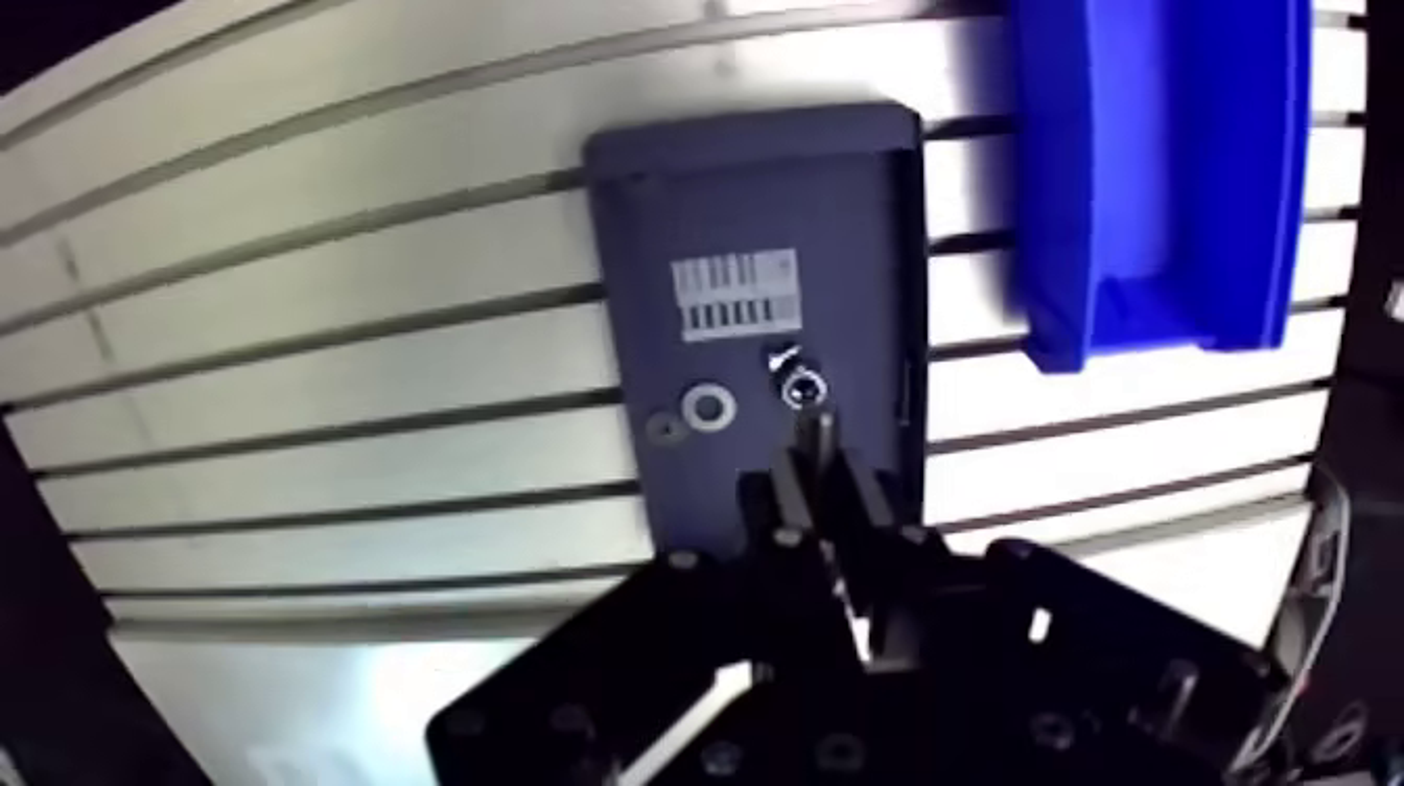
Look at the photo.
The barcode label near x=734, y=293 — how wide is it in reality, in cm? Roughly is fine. About 4 centimetres, judging by the image.
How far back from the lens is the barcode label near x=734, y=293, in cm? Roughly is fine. I'd estimate 33 centimetres.
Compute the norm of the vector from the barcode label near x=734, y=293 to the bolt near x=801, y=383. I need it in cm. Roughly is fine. Roughly 5 centimetres.
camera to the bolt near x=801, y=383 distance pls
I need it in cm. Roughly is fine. It's about 34 centimetres away.
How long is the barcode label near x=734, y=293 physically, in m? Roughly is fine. It's about 0.05 metres long.
